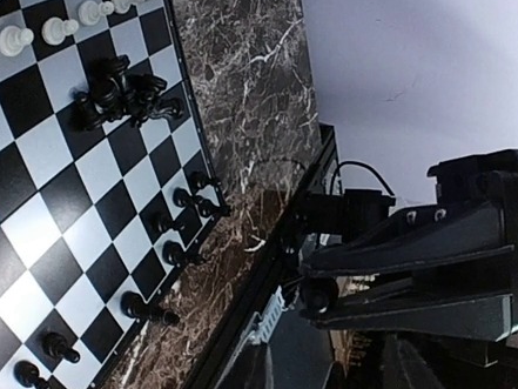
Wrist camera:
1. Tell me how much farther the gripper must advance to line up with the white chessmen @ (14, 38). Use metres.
It's 0.101 m.
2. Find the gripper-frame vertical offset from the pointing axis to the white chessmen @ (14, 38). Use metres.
Go 0.072 m up.
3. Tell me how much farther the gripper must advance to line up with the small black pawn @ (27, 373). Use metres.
It's 0.031 m.
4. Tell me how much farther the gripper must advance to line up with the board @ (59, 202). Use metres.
It's 0.108 m.
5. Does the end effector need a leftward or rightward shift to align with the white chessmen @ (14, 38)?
Left, judging by the image.
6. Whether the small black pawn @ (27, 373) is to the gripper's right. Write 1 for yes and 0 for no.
0
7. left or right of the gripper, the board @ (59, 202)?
Left for the board @ (59, 202).
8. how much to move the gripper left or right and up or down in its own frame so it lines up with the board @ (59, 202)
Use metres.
Go 0.155 m left and 0.026 m down.
